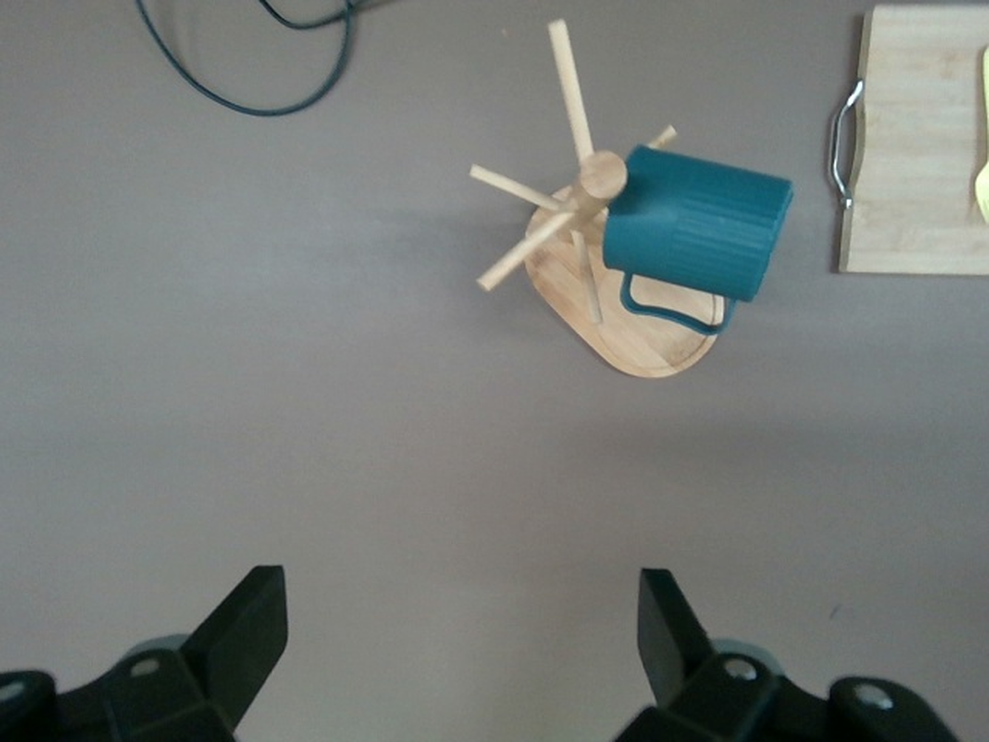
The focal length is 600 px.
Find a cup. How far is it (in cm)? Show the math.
Location: (691, 223)
Endpoints: (608, 215), (767, 263)
Apparent size = √((767 − 608)² + (263 − 215)²) = 166 px
True size ≈ 9.6 cm
Distance from the camera = focal length × true size / apparent size = 600 × 9.6 / 166 = 34.7 cm
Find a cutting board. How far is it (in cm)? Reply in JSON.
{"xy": [912, 220], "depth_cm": 56.7}
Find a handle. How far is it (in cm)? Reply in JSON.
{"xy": [859, 84], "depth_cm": 55.5}
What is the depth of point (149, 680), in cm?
10.3
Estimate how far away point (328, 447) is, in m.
0.64
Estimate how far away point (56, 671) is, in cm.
68.6
